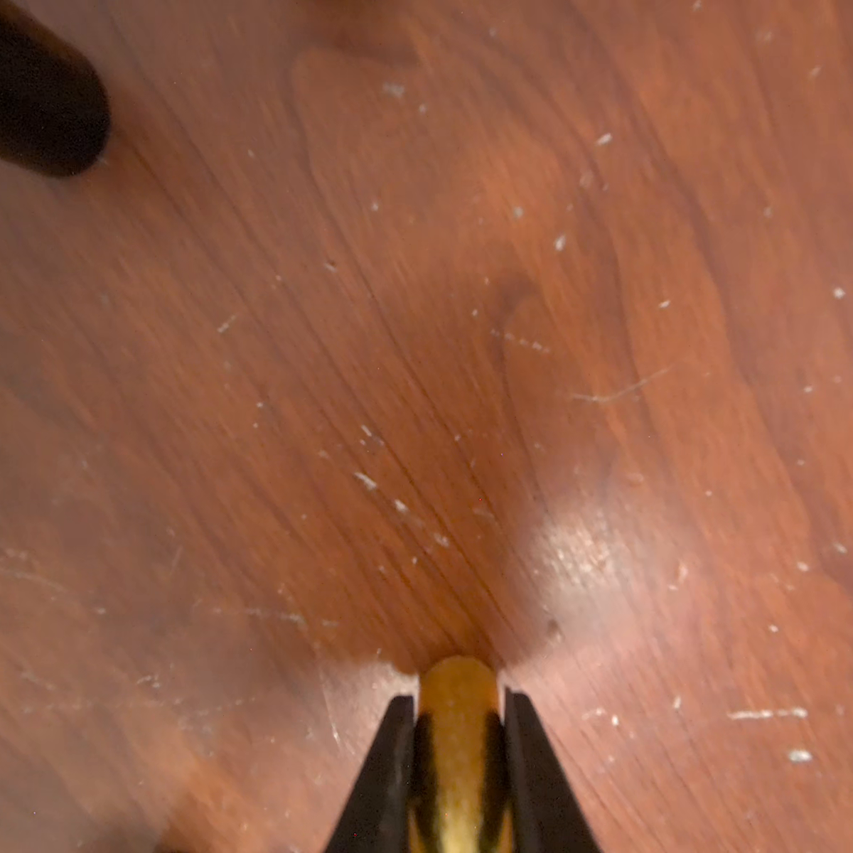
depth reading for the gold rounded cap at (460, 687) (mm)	92
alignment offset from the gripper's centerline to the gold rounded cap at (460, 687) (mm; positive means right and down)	[-1, -7]
